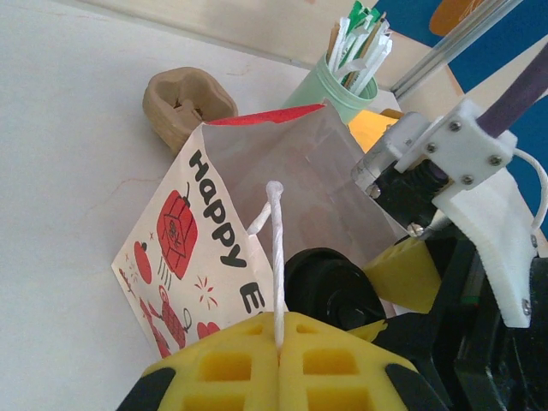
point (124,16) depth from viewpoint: 54.7 cm
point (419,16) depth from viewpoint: 73.9 cm
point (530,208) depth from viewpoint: 70.9 cm
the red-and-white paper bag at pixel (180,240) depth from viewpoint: 21.2 cm
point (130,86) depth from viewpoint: 48.2 cm
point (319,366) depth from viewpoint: 7.3 cm
